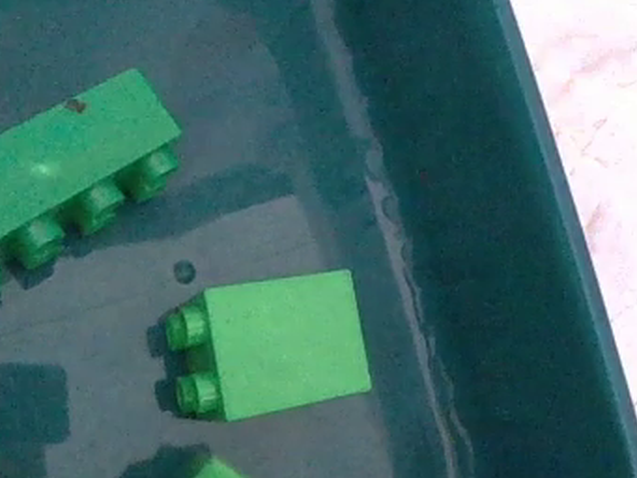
the dark teal tub at pixel (555,400) camera depth = 19.0 cm.
the spot at (311,109) camera distance = 22.8 cm.
the spot at (501,467) camera range = 21.2 cm.
